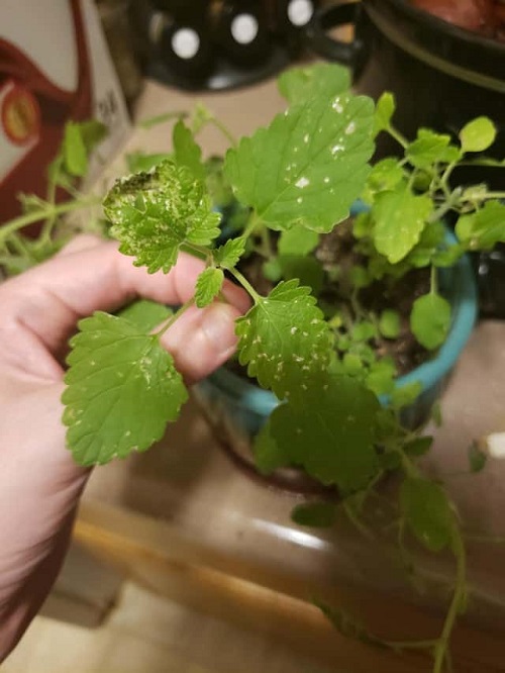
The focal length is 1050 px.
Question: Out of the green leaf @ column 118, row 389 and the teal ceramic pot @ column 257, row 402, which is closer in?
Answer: the green leaf

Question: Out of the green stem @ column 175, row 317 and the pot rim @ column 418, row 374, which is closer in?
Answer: the green stem

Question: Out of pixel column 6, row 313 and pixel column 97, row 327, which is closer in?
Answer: pixel column 97, row 327

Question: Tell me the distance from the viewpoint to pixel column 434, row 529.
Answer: about 0.420 m

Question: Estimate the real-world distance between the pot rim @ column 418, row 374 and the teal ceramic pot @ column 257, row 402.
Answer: about 0.069 m

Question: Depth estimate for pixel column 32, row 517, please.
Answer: about 0.425 m

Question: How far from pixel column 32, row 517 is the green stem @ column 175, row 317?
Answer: about 0.116 m

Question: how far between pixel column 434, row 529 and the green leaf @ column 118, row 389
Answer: about 0.143 m

